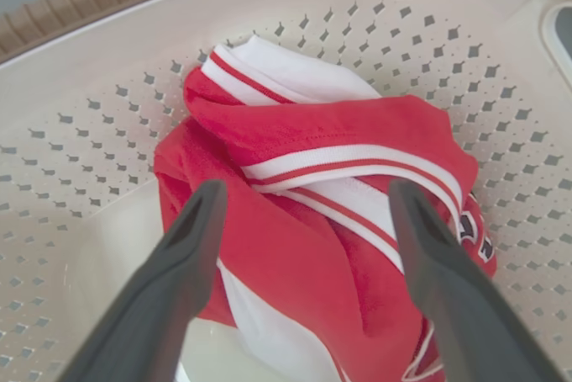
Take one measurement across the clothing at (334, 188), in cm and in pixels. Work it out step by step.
Actual span ~ 13.1 cm
Endpoints: (259, 358), (377, 93)
Apparent span = sqrt((377 - 259)**2 + (358 - 93)**2) = 290 px
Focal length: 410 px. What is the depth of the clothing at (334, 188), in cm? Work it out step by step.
Depth = focal length * actual span / apparent span = 410 * 13.1 / 290 = 18.5 cm
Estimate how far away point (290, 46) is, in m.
0.182
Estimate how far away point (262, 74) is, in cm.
17.9
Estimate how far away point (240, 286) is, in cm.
17.1
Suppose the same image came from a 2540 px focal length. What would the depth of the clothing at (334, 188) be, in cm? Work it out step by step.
Depth = focal length * actual span / apparent span = 2540 * 13.1 / 290 = 114.7 cm
